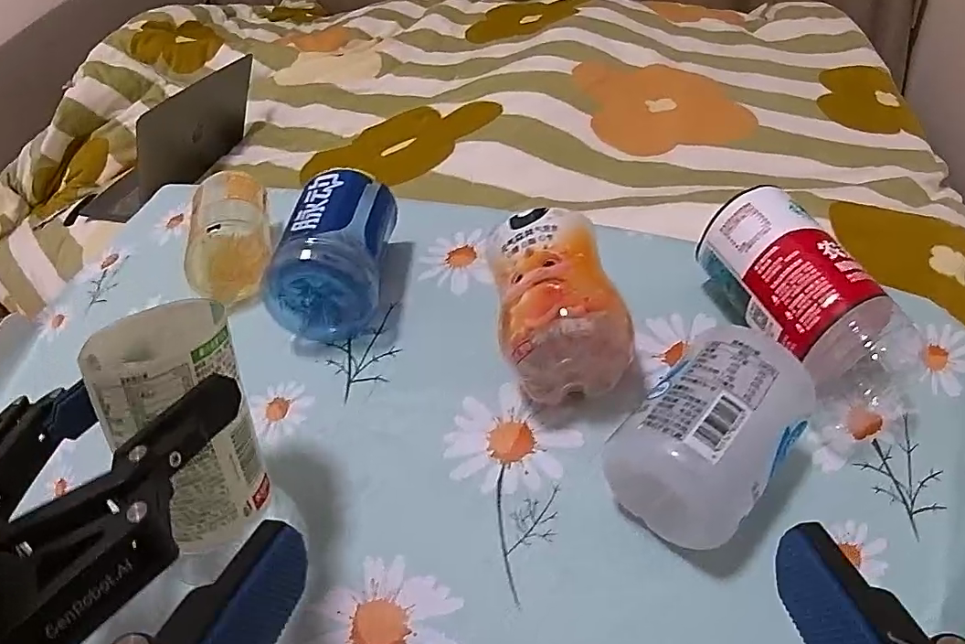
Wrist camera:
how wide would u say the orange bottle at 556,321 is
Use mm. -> about 54 mm
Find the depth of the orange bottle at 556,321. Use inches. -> about 8.9 in
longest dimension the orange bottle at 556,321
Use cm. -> about 9.6 cm
